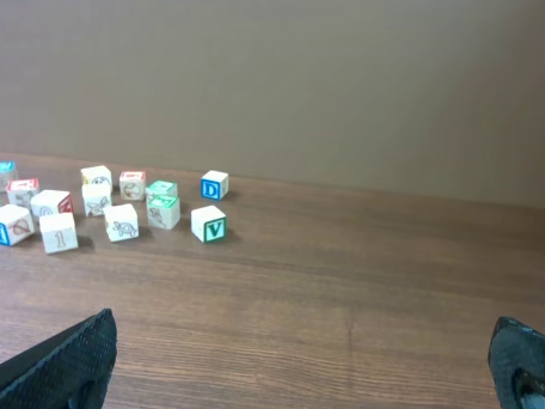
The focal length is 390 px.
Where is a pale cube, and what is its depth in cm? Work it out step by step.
Position in the image: (56, 224)
Edges: (55, 215), (61, 250)
Size in the image = √((61 − 55)² + (250 − 215)²) = 36 px
True size ≈ 3.8 cm
Depth = focal length × true size ÷ size in the image = 390 × 3.8 ÷ 36 = 41.2 cm
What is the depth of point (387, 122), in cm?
59.2
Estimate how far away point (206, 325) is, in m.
0.335
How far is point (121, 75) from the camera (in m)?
0.567
